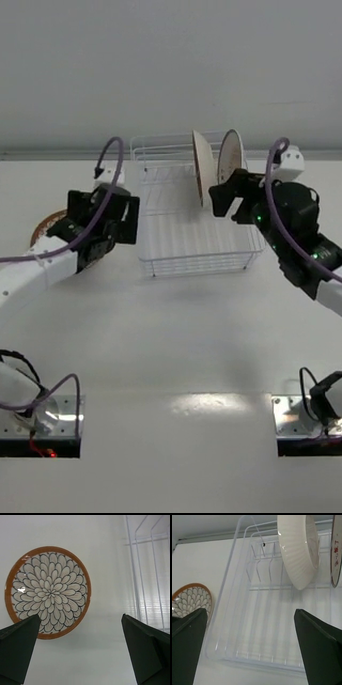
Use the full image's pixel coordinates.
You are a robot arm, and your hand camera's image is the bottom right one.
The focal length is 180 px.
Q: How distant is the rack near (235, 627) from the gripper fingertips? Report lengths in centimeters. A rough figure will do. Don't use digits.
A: thirty-six centimetres
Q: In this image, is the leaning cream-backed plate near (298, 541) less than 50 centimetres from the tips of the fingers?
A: yes
